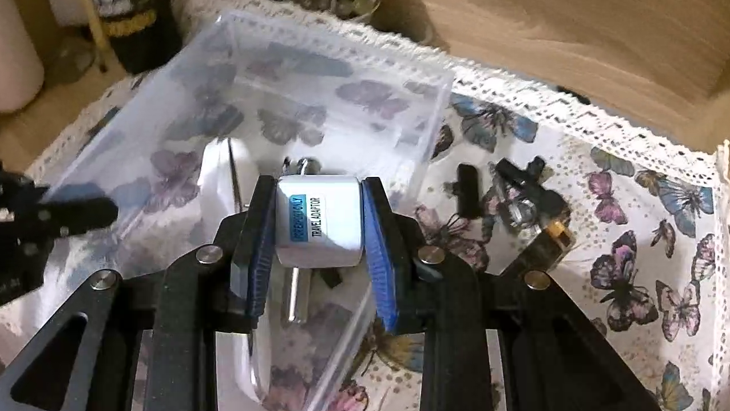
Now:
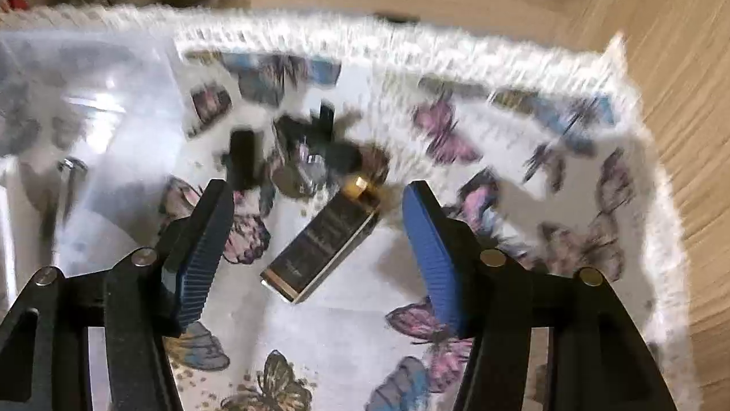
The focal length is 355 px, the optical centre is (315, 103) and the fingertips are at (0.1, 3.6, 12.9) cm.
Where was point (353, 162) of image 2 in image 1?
[558, 209]
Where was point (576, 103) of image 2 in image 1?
[689, 191]
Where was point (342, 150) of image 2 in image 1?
[551, 198]
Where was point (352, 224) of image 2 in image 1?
[552, 257]
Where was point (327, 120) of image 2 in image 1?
[538, 171]
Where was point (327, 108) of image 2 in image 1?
[541, 161]
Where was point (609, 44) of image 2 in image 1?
[717, 149]
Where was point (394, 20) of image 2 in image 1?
[578, 96]
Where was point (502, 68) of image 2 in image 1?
[645, 153]
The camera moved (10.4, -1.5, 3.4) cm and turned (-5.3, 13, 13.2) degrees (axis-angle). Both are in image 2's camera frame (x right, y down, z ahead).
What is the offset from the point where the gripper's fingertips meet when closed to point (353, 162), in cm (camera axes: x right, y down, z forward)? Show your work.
Same point in image 1: (558, 209)
Lens distortion: too large to triangulate
Depth ≈ 18.8 cm
Right of the camera = (x - centre x) × depth / focal length = (353 - 315) × 18.8 / 355 = 2.0 cm
Down from the camera = (y - centre y) × depth / focal length = (162 - 103) × 18.8 / 355 = 3.1 cm
Offset = (right, down, depth) - fingertips = (2.0, 3.1, 18.8) - (0.1, 3.6, 12.9) = (1.9, -0.5, 5.9) cm
Is that point where the fingertips would close? no
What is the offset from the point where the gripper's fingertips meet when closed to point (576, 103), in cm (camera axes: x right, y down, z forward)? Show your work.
Same point in image 1: (689, 191)
Lens distortion: too large to triangulate
Depth ≈ 22.4 cm
Right of the camera ≈ 20.6 cm
Down from the camera ≈ 0.0 cm
Offset = (right, down, depth) - fingertips = (20.6, 0.0, 22.4) - (0.1, 3.6, 12.9) = (20.5, -3.6, 9.5) cm
Is that point where the fingertips would close? no
